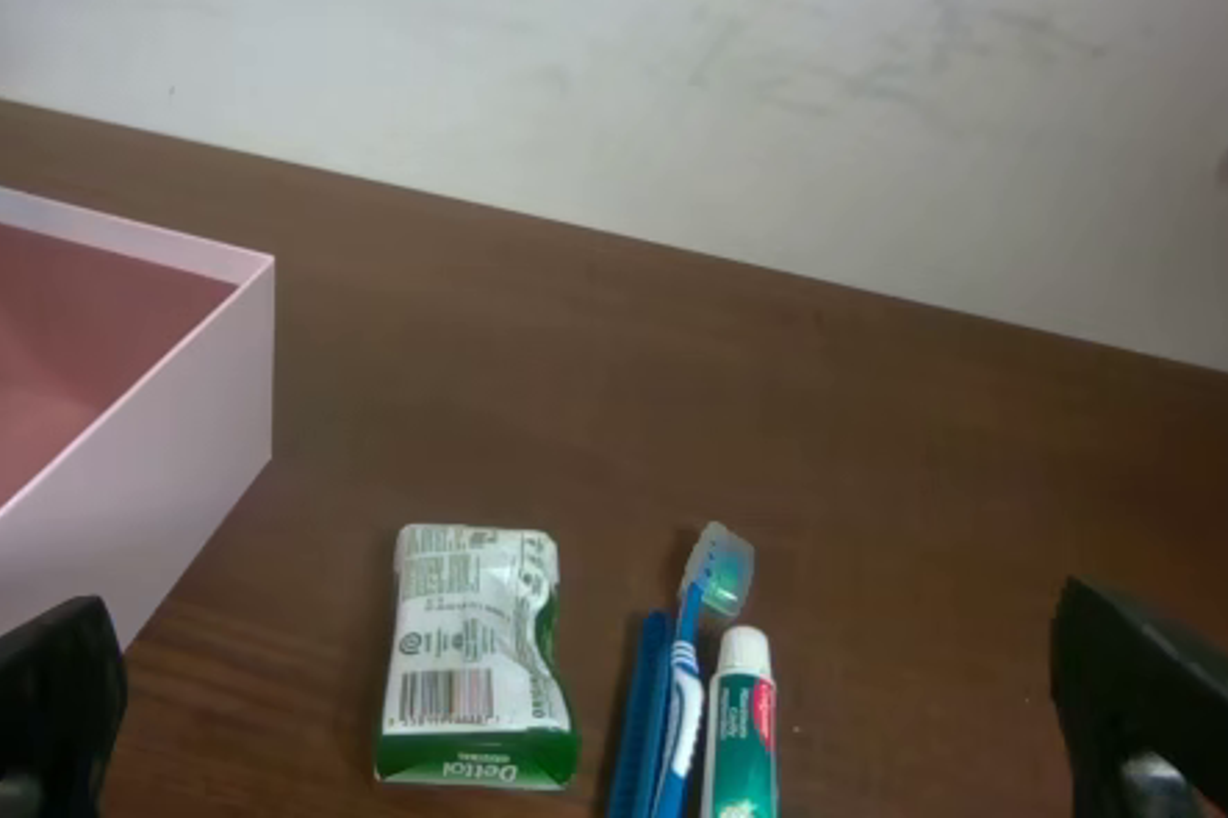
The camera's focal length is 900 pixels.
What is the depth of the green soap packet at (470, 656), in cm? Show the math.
Actual size ≈ 4.7 cm
Edges: (392, 652), (552, 661)
Size in the image = √((552 - 392)² + (661 - 652)²) = 160 px
Distance = focal length × actual size / size in the image = 900 × 4.7 / 160 = 26.4 cm
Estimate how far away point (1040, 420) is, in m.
0.51
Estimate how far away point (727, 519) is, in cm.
38.7
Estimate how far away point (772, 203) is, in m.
0.61
